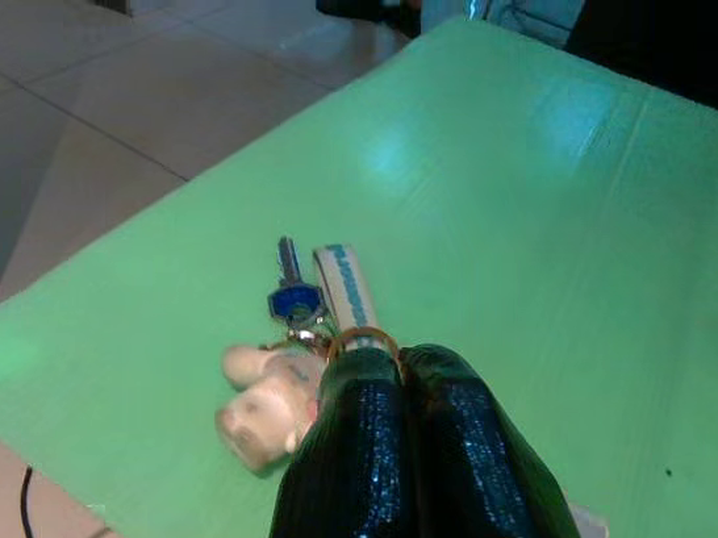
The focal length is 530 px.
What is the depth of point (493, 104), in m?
0.309
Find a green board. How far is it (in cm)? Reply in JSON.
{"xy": [551, 217], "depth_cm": 24.3}
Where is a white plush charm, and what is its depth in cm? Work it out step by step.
Location: (266, 421)
Endpoints: (261, 467), (275, 351)
Size in pixels = √((275 - 261)² + (467 - 351)²) = 117 px
True size ≈ 3.3 cm
Distance from the camera = focal length · true size / size in pixels = 530 · 3.3 / 117 = 14.9 cm
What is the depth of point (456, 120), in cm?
28.7
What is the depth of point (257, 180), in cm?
21.9
